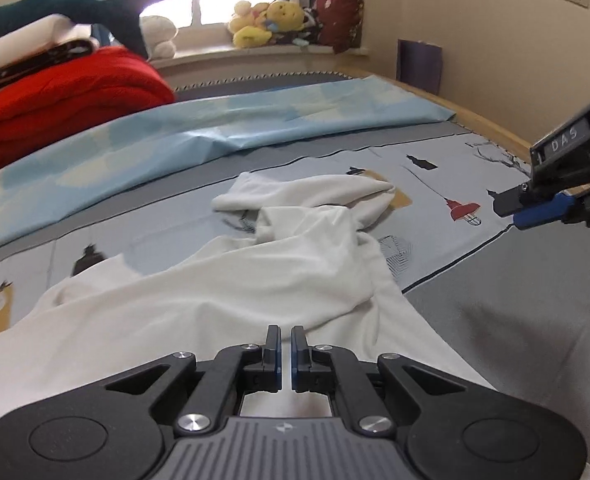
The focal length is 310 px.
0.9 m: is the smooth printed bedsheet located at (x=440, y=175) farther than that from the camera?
No.

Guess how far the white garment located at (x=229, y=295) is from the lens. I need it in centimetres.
29.1 cm.

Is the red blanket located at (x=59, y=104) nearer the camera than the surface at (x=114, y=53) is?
Yes.

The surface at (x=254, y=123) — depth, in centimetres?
67.8 cm.

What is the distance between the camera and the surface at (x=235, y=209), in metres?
0.421 m.

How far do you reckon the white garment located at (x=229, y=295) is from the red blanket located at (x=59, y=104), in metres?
0.613 m.

